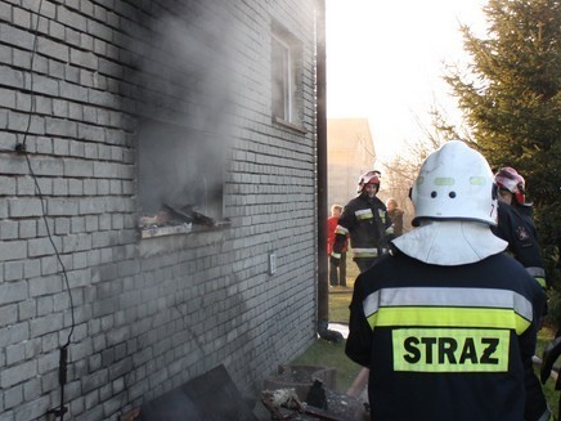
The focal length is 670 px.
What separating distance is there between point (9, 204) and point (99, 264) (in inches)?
34.3

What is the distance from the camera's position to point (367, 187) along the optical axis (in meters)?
10.7

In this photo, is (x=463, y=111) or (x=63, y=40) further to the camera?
(x=463, y=111)

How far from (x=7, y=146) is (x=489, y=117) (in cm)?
1028

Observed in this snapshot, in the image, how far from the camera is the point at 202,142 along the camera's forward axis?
5.94m

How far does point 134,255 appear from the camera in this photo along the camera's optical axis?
4.42 m

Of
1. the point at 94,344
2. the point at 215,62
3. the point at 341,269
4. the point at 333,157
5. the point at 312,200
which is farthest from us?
the point at 333,157

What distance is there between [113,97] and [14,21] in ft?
3.22

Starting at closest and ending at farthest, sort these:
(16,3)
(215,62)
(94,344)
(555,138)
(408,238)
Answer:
(408,238) < (16,3) < (94,344) < (215,62) < (555,138)

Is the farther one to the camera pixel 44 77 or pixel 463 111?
pixel 463 111

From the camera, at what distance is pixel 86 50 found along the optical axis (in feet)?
12.9

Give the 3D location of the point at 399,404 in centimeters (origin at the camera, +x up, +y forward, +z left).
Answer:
(-78, 273, -48)

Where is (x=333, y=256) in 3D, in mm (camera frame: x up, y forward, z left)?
(-963, 14036, -1107)

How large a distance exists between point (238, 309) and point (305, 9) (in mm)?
4730

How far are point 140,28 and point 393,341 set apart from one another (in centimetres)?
294

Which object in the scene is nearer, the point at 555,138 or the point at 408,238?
the point at 408,238

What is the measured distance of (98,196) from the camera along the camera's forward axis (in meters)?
4.01

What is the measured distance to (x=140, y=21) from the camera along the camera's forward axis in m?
4.61

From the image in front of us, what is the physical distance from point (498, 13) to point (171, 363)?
10175mm

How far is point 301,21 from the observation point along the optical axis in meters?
9.03

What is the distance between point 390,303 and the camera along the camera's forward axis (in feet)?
9.00

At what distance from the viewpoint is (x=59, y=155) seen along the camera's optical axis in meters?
3.63

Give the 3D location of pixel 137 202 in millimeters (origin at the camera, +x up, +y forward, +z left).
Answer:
(52, 4481, 959)
